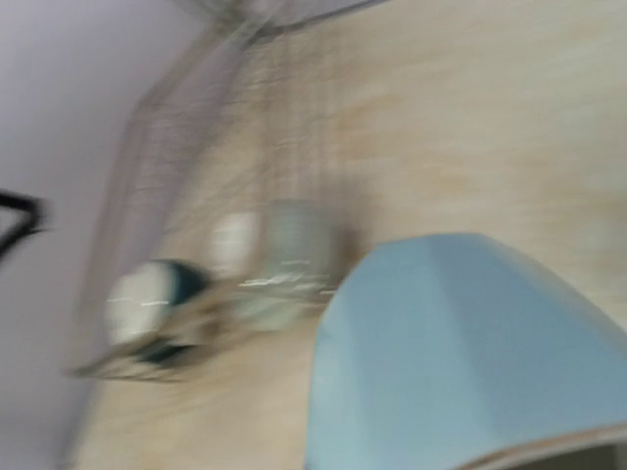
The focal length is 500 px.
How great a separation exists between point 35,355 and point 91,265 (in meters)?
0.150

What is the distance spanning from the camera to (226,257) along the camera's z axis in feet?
1.282

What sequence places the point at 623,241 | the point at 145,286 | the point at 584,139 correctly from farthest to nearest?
the point at 145,286 → the point at 584,139 → the point at 623,241

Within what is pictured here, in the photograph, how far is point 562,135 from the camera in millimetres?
297

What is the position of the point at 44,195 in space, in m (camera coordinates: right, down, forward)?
(-0.356, -0.054, 0.625)

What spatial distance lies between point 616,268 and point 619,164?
0.063 meters

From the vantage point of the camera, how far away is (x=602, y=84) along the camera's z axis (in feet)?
0.938

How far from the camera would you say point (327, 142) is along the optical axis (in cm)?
50.3

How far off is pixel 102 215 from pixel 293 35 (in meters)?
0.372

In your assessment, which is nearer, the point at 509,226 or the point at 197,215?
the point at 509,226

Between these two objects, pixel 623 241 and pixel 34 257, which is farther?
pixel 34 257

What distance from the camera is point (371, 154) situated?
1.446 ft

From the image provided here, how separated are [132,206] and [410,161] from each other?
0.455 m

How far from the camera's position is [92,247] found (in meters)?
0.673

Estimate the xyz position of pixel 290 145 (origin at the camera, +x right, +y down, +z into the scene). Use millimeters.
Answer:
(-20, -101, 557)

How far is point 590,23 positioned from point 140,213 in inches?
24.05

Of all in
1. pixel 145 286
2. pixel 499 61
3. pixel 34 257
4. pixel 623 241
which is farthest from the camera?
pixel 34 257

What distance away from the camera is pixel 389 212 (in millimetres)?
393

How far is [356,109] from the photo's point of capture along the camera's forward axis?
48.7 cm

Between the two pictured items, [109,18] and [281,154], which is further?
[109,18]

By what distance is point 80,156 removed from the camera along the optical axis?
2.131ft

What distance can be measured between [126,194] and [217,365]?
326 mm

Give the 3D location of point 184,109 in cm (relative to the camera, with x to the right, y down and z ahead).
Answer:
(-18.7, -19.1, 73.1)
